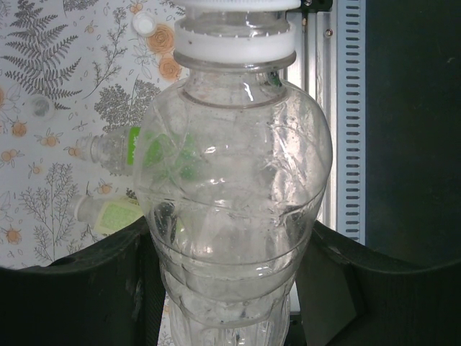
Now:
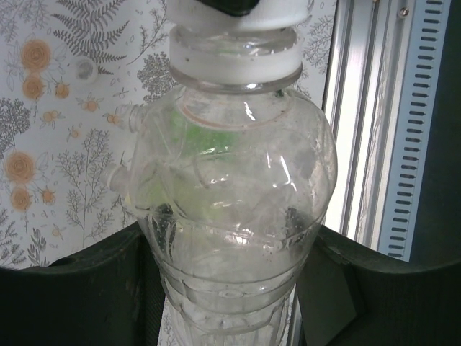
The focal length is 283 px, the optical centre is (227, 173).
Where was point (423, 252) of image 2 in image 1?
[375, 240]
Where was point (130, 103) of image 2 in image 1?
[90, 135]
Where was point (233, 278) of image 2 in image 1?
moved
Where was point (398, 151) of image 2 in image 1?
[342, 153]
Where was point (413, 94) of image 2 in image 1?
[347, 101]
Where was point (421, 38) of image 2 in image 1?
[346, 53]
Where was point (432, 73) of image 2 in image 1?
[360, 82]
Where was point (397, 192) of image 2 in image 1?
[346, 189]
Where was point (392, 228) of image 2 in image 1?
[346, 222]
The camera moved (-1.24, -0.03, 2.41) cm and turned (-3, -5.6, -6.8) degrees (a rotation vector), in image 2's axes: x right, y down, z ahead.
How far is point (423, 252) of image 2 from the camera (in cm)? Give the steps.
Same point in image 1: (375, 240)
Lens distortion: small
Corrected for the turn = (375, 240) rotated by (3, 5.6, 6.8) degrees = (401, 247)
Parallax in x = 401 - 423 = -22 px
Pixels from centre = 401 - 227 = 174 px
Depth = (focal length · move right - pixels from centre · move ahead) / parallax = (283 · (-1.24) - 174 · 2.41) / (-22) = (-350.92 - 419.34) / (-22) = -770.26 / (-22) = 35.0 cm
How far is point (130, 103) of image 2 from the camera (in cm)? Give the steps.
Same point in image 1: (90, 135)
Lens distortion: small
Corrected for the turn = (90, 135) rotated by (3, 5.6, 6.8) degrees = (128, 108)
Parallax in y = 108 - 103 = 5 px, too small to triangulate
Depth ≈ 35.8 cm
